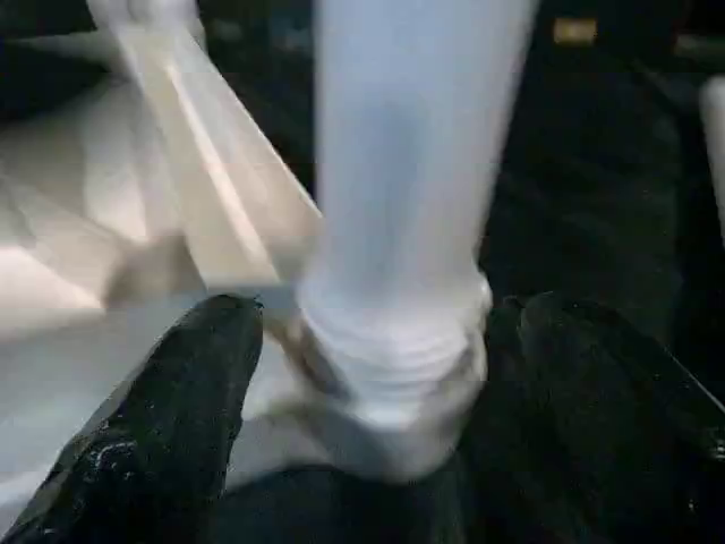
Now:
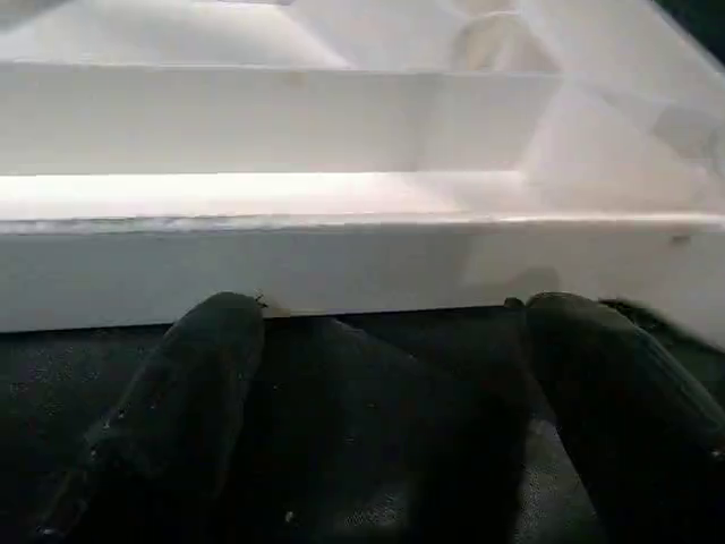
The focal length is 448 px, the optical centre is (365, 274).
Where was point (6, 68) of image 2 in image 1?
out of view
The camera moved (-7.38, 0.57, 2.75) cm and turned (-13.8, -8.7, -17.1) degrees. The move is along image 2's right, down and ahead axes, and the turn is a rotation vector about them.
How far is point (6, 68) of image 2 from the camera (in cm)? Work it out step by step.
In image 1: out of view, so can't triangulate
Depth ≈ 13.2 cm
